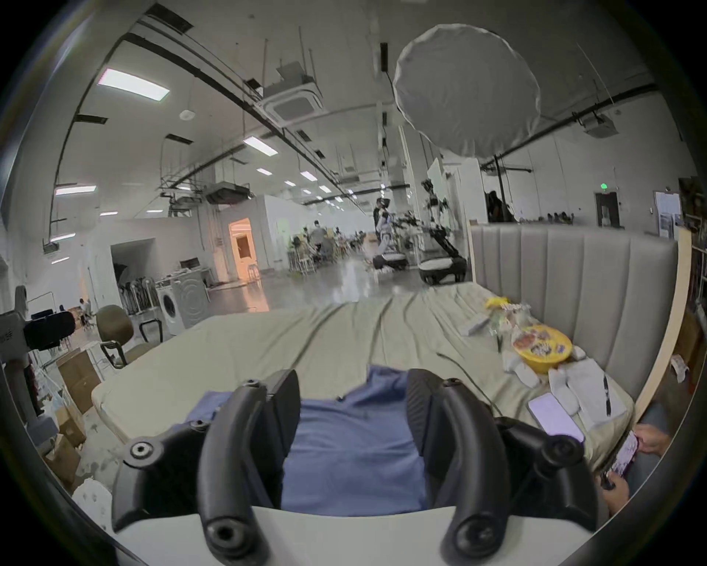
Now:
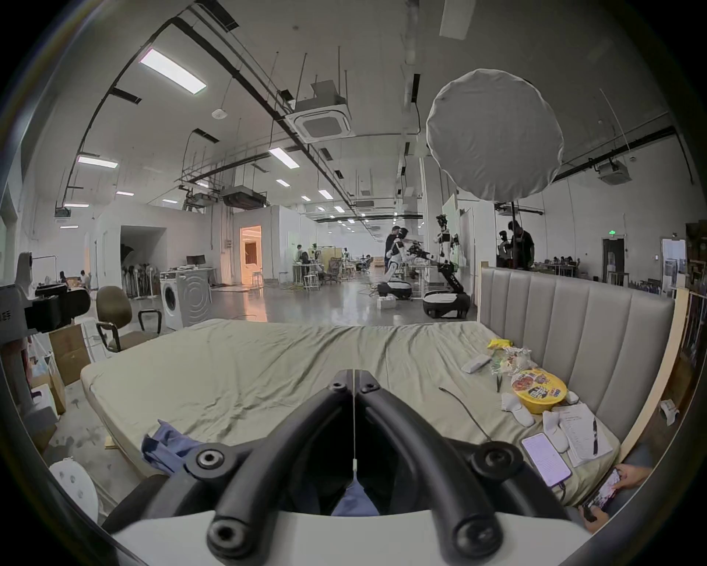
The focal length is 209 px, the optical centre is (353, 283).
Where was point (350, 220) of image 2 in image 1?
[338, 198]
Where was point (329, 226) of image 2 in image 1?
[317, 207]
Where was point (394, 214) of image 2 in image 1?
[381, 186]
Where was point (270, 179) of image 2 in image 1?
[250, 170]
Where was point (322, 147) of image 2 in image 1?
[298, 129]
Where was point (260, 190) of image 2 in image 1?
[242, 183]
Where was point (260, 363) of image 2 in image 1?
[257, 351]
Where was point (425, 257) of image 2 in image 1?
[416, 224]
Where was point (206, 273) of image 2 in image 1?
[200, 275]
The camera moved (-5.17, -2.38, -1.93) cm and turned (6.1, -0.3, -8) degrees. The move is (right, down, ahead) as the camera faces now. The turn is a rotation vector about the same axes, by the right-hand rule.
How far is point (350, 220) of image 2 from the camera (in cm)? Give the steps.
In image 1: (338, 198)
Lens distortion: small
Without the rotation = (338, 198) rotated by (-6.1, 0.3, 8) degrees = (350, 222)
Disparity in y = 222 - 220 = 2 px, too small to triangulate
Estimated depth ≈ 782.1 cm
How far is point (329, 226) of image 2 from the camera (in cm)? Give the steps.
In image 1: (317, 207)
Lens distortion: small
Without the rotation = (317, 207) rotated by (-6.1, 0.3, 8) degrees = (328, 227)
Disparity in x = 328 - 329 = -1 px, too small to triangulate
Estimated depth ≈ 795.2 cm
